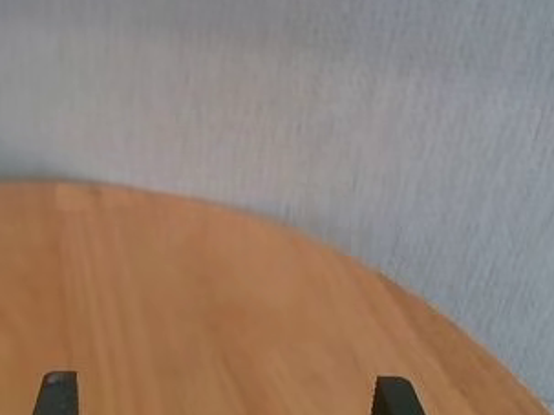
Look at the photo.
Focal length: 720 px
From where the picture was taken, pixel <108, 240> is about 46.8 cm away.
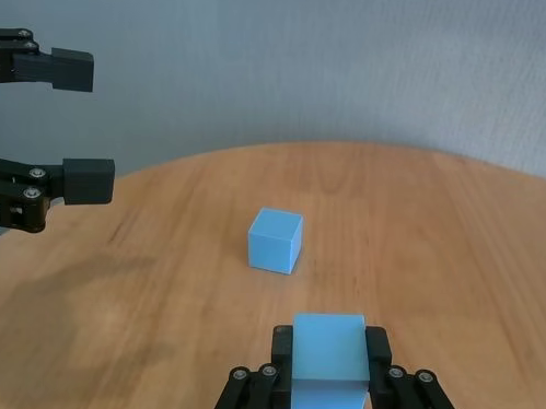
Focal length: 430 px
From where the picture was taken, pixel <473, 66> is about 41.3 cm away.
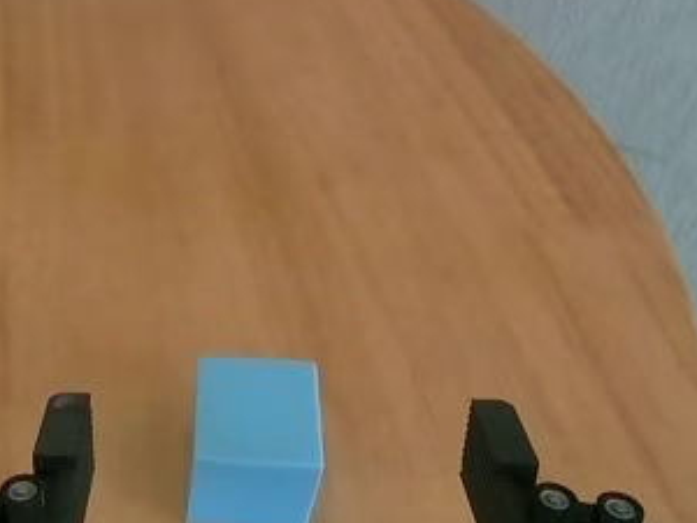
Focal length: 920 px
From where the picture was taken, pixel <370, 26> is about 40.7 cm away.
